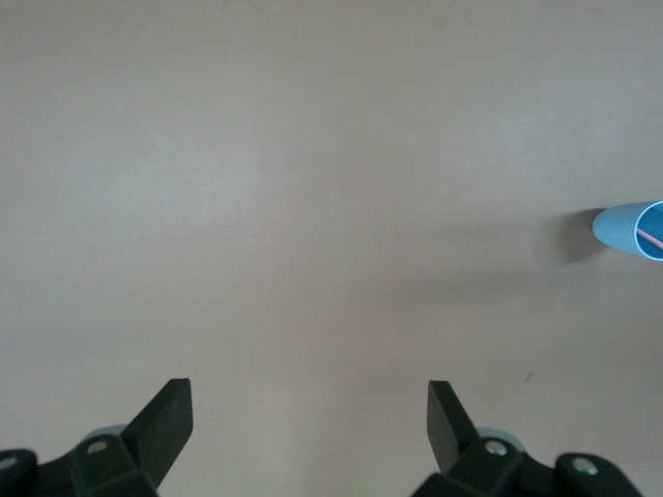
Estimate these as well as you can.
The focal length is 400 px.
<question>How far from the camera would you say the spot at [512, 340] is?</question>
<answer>~63.3 centimetres</answer>
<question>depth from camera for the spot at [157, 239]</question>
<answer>~60.9 centimetres</answer>
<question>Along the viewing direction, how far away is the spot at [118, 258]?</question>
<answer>~61.2 centimetres</answer>
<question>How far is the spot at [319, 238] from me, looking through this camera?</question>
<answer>~61.1 centimetres</answer>
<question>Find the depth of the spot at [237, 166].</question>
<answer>~59.6 centimetres</answer>
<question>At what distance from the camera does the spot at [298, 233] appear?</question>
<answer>~60.9 centimetres</answer>
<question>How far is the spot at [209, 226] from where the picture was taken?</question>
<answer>~60.7 centimetres</answer>
